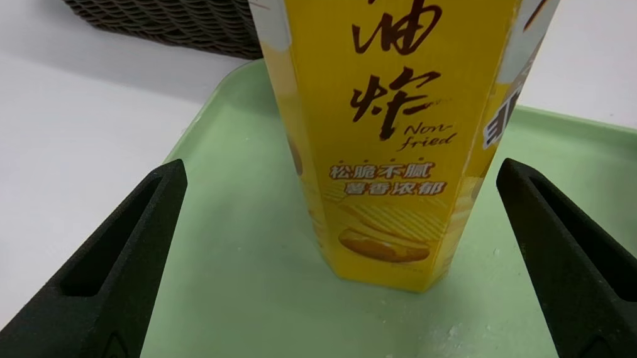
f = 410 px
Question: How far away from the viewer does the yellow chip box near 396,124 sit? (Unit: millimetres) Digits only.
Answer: 93

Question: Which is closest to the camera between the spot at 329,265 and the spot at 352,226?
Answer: spot at 352,226

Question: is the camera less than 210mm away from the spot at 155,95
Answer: No.

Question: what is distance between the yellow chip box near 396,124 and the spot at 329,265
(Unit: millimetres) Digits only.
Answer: 112

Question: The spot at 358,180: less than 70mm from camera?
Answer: No.

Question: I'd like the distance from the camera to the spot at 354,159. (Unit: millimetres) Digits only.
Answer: 108

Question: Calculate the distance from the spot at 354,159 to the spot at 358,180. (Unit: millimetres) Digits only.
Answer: 10

